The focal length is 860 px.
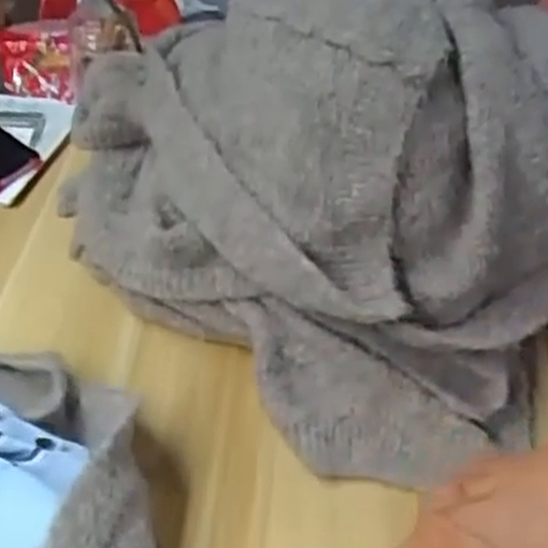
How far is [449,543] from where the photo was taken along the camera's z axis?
1.263ft

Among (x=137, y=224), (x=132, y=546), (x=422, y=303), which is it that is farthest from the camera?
(x=137, y=224)

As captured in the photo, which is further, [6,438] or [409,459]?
[409,459]

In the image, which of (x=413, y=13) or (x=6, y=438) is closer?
(x=6, y=438)

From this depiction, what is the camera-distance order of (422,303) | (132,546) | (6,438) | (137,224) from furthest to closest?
1. (137,224)
2. (422,303)
3. (6,438)
4. (132,546)

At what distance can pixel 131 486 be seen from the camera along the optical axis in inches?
23.54

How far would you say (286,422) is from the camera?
2.326 feet

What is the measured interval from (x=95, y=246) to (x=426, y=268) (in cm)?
32.1

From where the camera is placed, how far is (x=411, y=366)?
2.292 feet

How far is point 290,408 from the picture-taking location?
706 millimetres

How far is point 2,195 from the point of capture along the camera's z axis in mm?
950

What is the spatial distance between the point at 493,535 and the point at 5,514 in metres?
0.331

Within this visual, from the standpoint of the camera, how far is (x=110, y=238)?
812 millimetres

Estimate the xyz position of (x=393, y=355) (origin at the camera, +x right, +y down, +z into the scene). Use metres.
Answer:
(0.095, 0.064, 0.698)

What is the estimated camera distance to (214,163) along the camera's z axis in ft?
2.387

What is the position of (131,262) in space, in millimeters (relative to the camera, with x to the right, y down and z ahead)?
(-129, -10, 777)

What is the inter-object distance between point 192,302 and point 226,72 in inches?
7.96

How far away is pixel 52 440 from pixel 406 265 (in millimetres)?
303

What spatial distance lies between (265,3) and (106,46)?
0.248 m

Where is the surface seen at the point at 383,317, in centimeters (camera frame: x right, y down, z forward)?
(8.2, 3.2, 65.7)

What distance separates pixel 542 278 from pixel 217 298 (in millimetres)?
268

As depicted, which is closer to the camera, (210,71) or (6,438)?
(6,438)

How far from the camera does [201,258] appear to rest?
739 millimetres
